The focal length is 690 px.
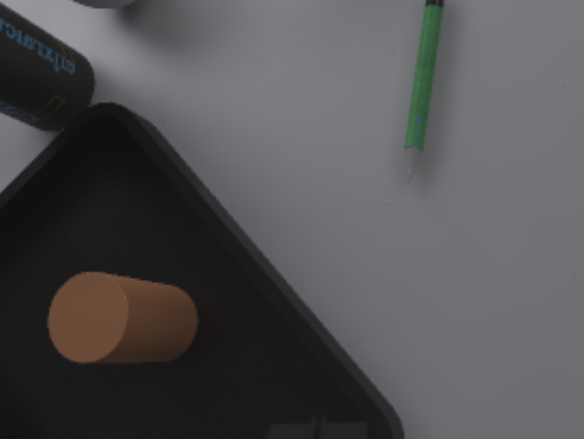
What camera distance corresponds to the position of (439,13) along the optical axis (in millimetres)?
365

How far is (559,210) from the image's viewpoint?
32.9 centimetres

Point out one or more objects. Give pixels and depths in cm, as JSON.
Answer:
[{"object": "cylinder", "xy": [120, 320], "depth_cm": 33.0}, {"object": "pen", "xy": [424, 78], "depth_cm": 35.9}, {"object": "tray", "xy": [129, 435], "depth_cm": 38.9}]

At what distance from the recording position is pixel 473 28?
0.364 m

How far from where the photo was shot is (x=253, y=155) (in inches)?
15.68

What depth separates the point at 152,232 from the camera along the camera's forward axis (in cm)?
40.9

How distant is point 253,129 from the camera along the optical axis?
0.401m

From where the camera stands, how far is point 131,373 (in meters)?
0.396
